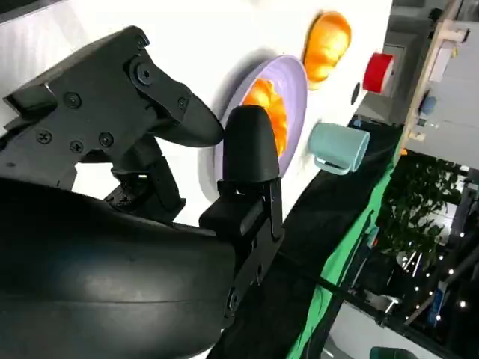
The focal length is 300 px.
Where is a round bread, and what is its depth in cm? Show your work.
Position in the image: (327, 43)
Edges: (306, 37), (339, 61)
Span in the image = sqrt((339 - 306)**2 + (61 - 37)**2) = 41 px
Physical span ~ 5.7 cm
Depth = focal length * physical span / span in the image = 300 * 5.7 / 41 = 41.7 cm
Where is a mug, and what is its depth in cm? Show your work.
Position in the image: (337, 147)
Edges: (307, 142), (364, 156)
Span in the image = sqrt((364 - 307)**2 + (156 - 142)**2) = 59 px
Physical span ~ 11.2 cm
Depth = focal length * physical span / span in the image = 300 * 11.2 / 59 = 56.9 cm
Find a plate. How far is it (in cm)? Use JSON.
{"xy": [296, 75], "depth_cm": 37.0}
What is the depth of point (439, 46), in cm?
178.6
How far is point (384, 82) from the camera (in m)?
0.747
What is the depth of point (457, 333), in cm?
377.2
